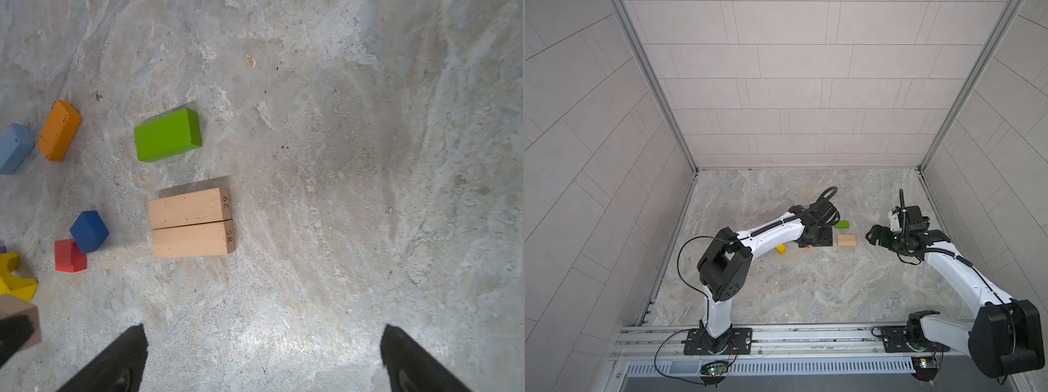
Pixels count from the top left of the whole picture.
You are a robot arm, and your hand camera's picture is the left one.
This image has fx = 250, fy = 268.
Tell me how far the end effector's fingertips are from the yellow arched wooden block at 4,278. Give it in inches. Right now, the yellow arched wooden block at 4,278 is 14.1 inches from the gripper tips.
